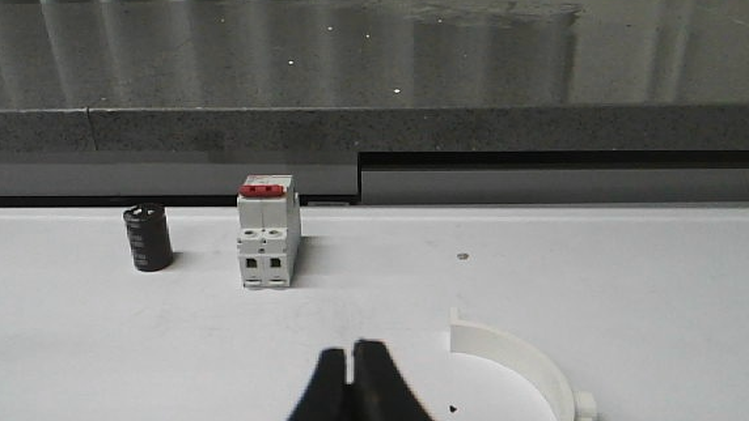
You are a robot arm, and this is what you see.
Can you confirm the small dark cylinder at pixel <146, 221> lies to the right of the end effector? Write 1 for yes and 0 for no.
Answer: 0
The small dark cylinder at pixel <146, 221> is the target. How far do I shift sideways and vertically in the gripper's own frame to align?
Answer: 0.155m to the left, then 0.100m down
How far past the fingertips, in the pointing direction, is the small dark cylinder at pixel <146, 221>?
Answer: 0.352m
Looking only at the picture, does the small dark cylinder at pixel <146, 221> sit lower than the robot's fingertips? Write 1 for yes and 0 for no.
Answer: 0
